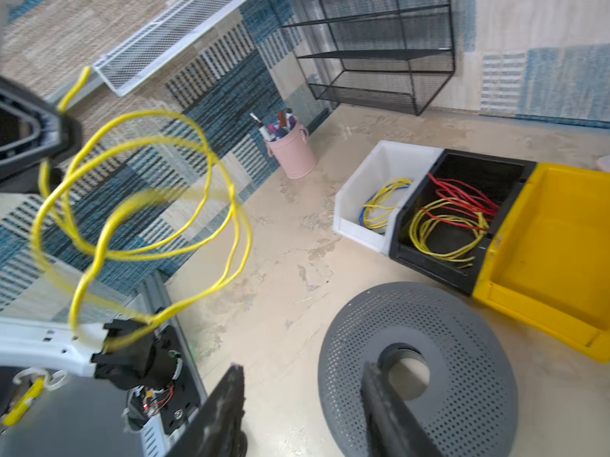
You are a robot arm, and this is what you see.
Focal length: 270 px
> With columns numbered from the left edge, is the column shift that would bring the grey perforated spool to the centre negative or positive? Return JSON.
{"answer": "negative"}
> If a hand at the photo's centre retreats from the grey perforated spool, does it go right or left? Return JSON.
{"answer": "left"}
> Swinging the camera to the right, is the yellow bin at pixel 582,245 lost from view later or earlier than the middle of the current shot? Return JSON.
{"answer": "later"}
